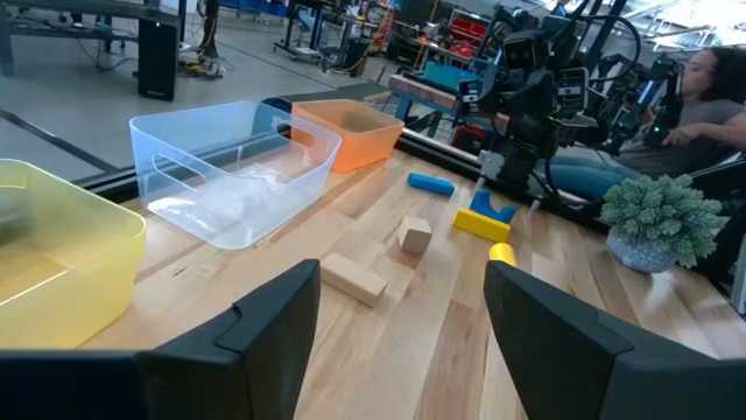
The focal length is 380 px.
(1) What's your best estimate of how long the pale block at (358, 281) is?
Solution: 6.0 centimetres
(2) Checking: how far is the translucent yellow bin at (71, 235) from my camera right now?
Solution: 26.4 centimetres
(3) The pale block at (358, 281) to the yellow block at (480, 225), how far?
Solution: 24.9 centimetres
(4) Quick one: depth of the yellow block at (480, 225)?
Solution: 52.3 centimetres
